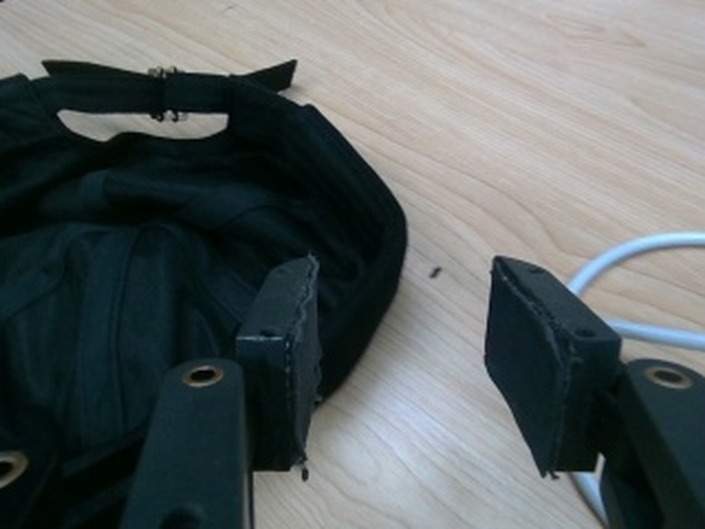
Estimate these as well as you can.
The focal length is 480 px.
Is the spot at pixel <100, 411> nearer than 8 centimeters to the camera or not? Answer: no
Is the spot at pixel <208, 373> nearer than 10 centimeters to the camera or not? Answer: yes
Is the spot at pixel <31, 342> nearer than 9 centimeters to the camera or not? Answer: no
